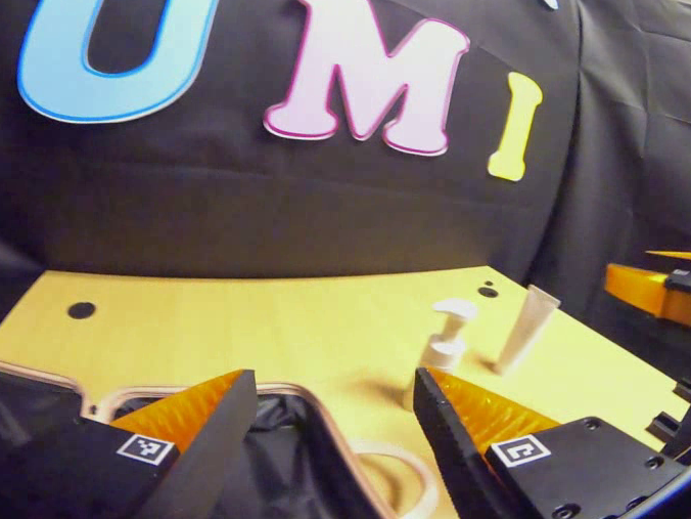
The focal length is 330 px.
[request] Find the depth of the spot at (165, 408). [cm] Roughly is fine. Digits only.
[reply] 10
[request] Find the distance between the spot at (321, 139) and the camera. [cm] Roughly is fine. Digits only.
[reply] 50
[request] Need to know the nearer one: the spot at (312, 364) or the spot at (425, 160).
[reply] spot at (312, 364)
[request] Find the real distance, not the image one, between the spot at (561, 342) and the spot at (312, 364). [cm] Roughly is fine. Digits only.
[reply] 51
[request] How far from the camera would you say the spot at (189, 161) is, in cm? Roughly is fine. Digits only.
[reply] 44
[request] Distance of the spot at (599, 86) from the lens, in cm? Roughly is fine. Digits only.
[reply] 68
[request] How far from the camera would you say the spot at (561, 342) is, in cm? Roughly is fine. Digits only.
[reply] 56
